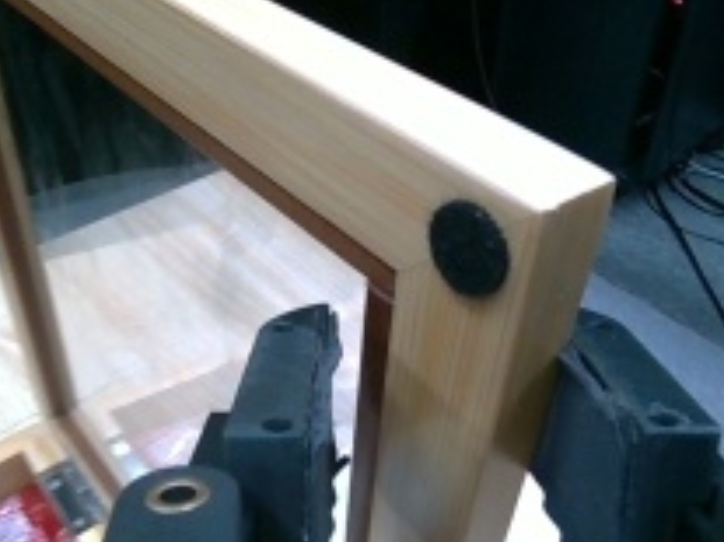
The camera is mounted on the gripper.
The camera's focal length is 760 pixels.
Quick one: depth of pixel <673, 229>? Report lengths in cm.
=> About 169.3 cm.
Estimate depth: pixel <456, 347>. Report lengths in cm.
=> About 8.1 cm.
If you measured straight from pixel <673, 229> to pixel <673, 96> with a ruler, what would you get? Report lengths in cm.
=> About 29.2 cm.
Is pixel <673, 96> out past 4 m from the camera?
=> Nope.
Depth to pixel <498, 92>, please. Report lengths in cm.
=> About 156.7 cm.
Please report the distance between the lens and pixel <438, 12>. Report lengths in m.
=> About 1.504 m.
